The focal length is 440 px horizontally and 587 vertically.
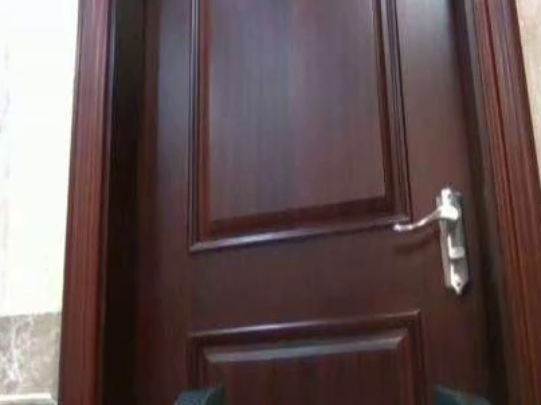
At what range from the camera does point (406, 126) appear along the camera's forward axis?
0.847 metres

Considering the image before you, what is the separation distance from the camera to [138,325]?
0.910m

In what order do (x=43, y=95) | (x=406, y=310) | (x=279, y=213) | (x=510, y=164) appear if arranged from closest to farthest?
(x=510, y=164) < (x=406, y=310) < (x=279, y=213) < (x=43, y=95)

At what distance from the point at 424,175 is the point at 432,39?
21.4 centimetres

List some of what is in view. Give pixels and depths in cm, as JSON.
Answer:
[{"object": "door", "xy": [302, 193], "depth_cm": 87.8}]

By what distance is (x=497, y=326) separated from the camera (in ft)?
2.169

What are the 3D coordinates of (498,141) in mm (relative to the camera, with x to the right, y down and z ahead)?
(372, -75, 686)

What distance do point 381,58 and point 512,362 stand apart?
0.506 meters

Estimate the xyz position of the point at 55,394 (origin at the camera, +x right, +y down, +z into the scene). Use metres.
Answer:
(-0.381, 0.259, 0.794)

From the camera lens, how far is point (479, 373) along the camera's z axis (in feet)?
2.324

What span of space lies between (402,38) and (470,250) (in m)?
0.354

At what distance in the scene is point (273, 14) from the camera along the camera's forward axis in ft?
3.243

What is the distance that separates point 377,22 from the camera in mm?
913

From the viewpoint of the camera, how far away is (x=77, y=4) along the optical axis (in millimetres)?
1014

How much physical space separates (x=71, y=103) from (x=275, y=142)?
426mm

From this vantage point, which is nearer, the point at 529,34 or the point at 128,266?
the point at 529,34

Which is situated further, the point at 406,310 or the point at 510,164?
the point at 406,310

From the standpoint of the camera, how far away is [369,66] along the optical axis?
89.7 centimetres
